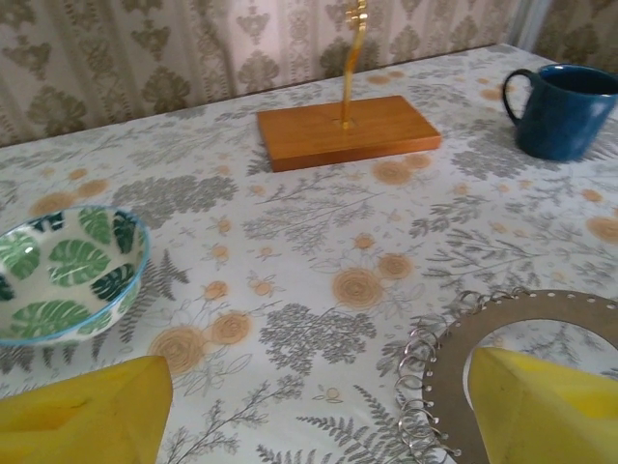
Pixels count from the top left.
Panning which way, left or right, would bring the green-patterned bowl at <71, 263> through the centre of the view before it exits? -> Left
Once the photo is flipped left to right, which side of the frame holds the blue mug at <572, 101>, left or right? -> Left
In a left-to-right mirrored copy of this picture, which half holds the blue mug at <572, 101>: right or left? -> Left
